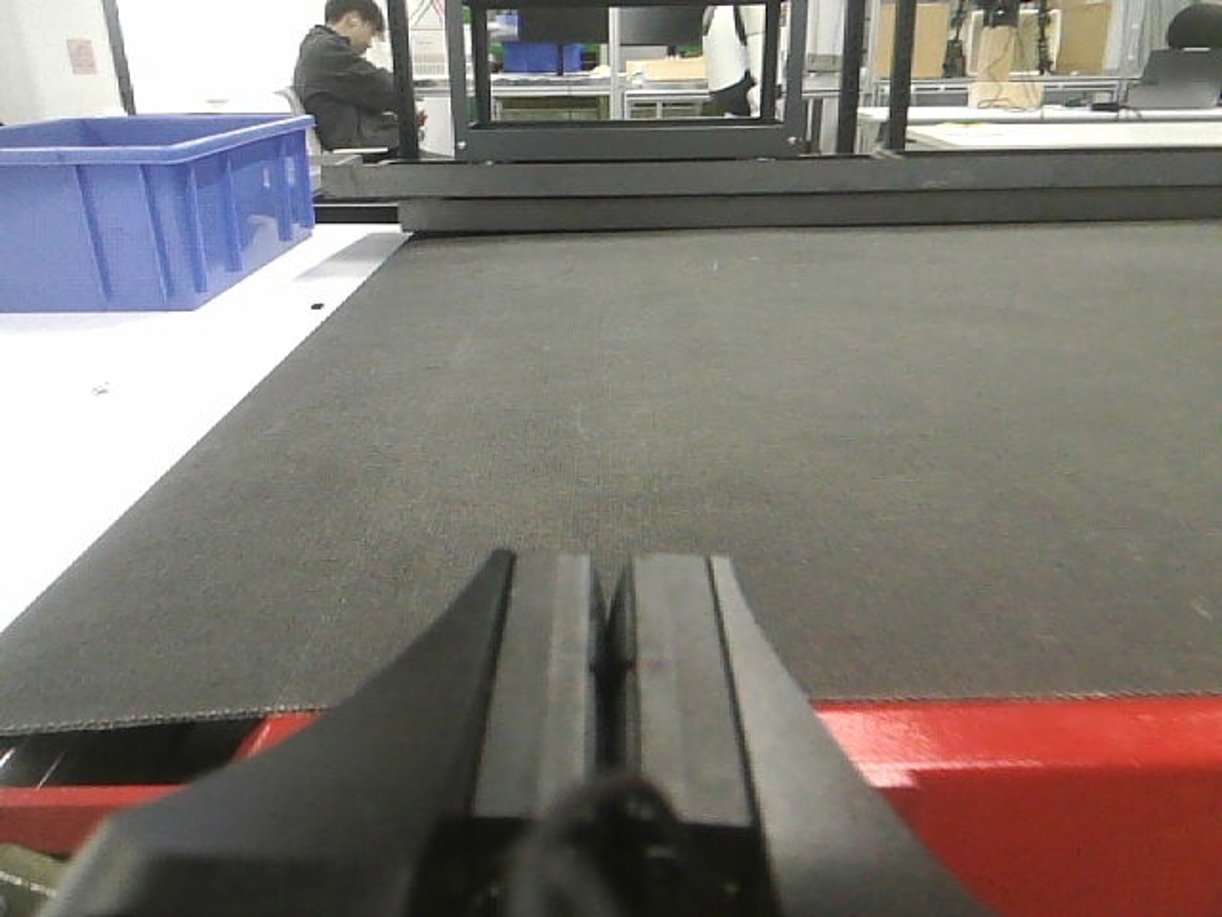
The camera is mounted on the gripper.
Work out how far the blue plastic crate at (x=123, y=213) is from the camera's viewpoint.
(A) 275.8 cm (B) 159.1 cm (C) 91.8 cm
C
